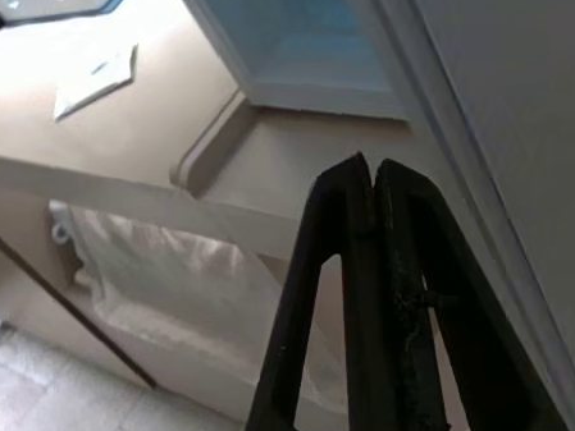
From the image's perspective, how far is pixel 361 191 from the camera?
0.157m

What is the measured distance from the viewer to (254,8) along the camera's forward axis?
82.9cm

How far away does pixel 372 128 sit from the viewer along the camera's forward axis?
0.770 m

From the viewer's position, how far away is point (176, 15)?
120.3 centimetres

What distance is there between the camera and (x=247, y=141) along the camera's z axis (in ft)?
2.901
